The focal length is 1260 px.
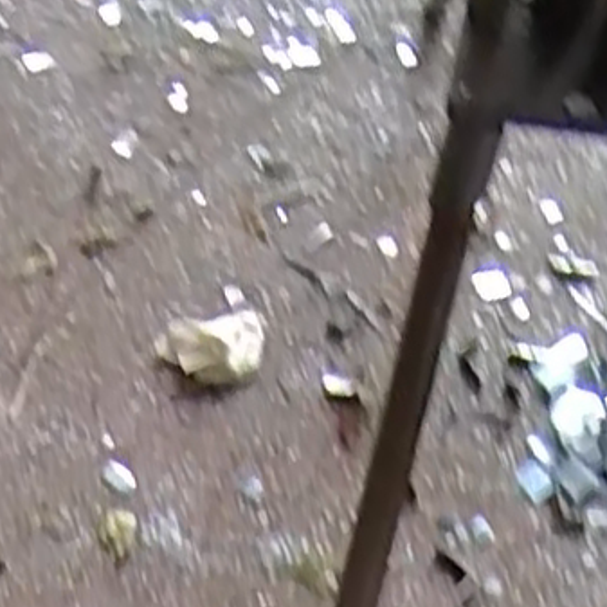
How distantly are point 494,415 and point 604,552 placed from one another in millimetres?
133

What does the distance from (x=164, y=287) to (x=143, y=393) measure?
0.407 ft

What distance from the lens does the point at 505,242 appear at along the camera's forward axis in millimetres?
1048

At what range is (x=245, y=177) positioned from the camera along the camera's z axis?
3.604 feet

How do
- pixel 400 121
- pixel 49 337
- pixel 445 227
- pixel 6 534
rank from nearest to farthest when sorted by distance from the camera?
pixel 445 227
pixel 6 534
pixel 49 337
pixel 400 121

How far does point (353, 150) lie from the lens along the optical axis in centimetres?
111.3

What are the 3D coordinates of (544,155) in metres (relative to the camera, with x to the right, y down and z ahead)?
(0.212, -0.130, 1.112)

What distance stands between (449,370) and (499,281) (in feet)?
0.325

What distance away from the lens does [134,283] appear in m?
1.026

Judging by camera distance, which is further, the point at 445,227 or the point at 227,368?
the point at 227,368

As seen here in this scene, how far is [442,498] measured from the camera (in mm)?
899

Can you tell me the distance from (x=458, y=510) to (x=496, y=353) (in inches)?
5.59

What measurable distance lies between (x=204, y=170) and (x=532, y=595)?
45.4cm

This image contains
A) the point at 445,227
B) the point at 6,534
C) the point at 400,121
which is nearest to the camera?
the point at 445,227

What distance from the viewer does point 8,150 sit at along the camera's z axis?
45.34 inches

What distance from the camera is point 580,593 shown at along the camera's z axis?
0.865 metres

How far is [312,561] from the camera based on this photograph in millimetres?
876

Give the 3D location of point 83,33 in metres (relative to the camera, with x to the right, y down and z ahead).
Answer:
(-0.210, -0.258, 1.202)

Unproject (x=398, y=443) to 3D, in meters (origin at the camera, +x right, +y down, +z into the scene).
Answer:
(0.051, 0.076, 0.681)

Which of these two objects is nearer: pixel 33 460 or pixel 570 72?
pixel 570 72

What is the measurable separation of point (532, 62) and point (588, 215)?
16.06 inches

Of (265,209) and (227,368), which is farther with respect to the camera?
(265,209)

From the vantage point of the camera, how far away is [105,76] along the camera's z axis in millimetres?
1188
